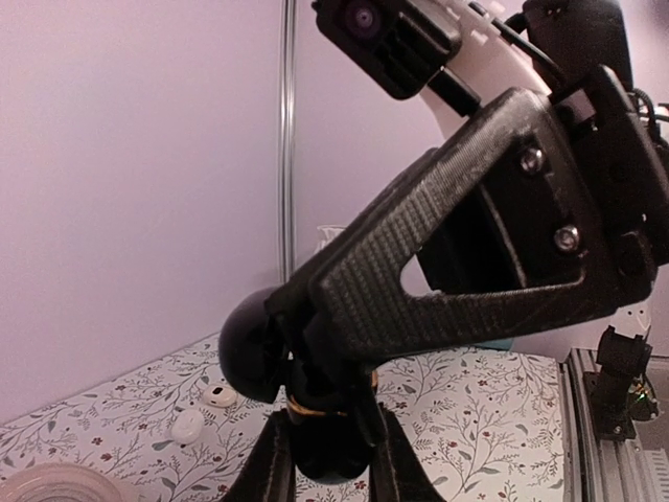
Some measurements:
- camera depth of the spot at pixel <470, 77> (inches): 4.4
- deeper of the spot at pixel <418, 435> and the spot at pixel <515, 119>: spot at pixel <418, 435>
- the spot at pixel <515, 119> ↔ the spot at pixel <246, 334> distance (inches): 3.3
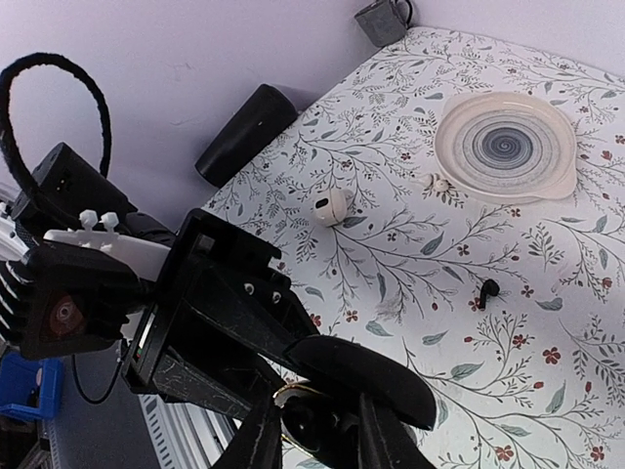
- camera depth of the spot at pixel <439, 400> (inches): 10.4
- deeper of the spot at pixel <177, 94> and the spot at pixel <498, 395>: spot at pixel <177, 94>
- the spot at pixel <177, 94> ↔ the spot at pixel <222, 370> distance (inches): 22.0
